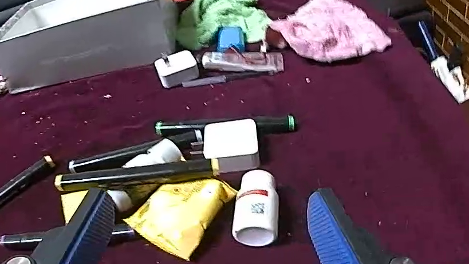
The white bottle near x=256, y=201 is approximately 3.3 centimetres in width.
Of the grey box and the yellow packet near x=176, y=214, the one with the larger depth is the grey box.
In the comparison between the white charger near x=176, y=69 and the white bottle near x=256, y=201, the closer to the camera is the white bottle.
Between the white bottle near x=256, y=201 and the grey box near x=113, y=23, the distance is 31.6 centimetres.
